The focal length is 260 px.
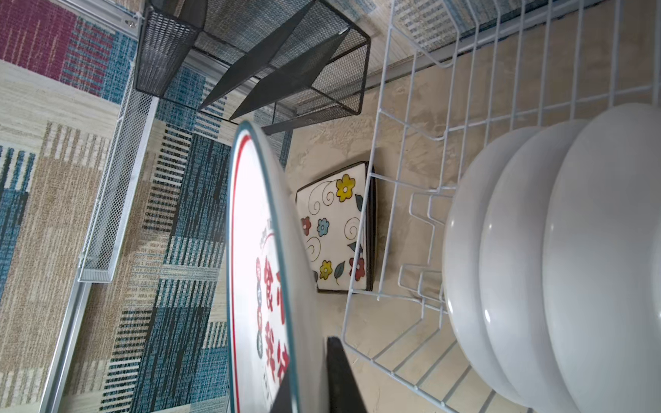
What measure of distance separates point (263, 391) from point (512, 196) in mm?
196

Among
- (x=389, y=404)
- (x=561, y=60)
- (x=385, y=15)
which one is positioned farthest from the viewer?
(x=385, y=15)

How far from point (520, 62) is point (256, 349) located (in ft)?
1.411

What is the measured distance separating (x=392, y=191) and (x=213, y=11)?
467 millimetres

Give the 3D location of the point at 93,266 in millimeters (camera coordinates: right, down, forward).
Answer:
(-476, 111, 487)

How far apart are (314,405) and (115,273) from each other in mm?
720

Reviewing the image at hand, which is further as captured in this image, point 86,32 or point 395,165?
point 86,32

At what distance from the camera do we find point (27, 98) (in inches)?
18.19

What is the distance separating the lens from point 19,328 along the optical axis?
0.474m

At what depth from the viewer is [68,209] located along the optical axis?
20.10 inches

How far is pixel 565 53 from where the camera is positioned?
0.312 metres

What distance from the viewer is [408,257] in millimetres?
409

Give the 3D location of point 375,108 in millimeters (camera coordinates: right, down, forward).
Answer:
(88, -184, 524)

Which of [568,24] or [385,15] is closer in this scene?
[568,24]

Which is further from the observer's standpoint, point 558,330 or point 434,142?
point 434,142

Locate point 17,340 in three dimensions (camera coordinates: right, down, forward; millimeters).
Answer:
(-623, 248, 473)

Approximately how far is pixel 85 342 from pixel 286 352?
761 millimetres

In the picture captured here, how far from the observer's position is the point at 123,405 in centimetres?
59.7

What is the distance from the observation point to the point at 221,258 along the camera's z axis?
72.4 centimetres

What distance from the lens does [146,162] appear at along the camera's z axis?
59.3 centimetres

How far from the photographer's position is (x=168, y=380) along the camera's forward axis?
657mm

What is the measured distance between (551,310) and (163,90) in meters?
0.605

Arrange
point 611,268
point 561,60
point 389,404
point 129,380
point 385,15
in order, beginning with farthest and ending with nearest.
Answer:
point 129,380 → point 385,15 → point 389,404 → point 561,60 → point 611,268
